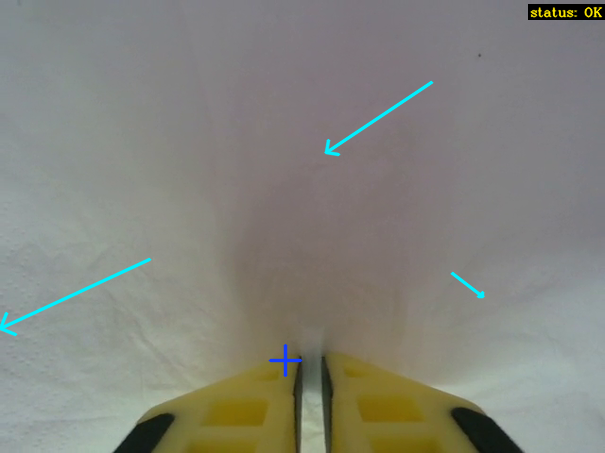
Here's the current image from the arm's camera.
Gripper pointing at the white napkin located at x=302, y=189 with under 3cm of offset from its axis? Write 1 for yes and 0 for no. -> 0
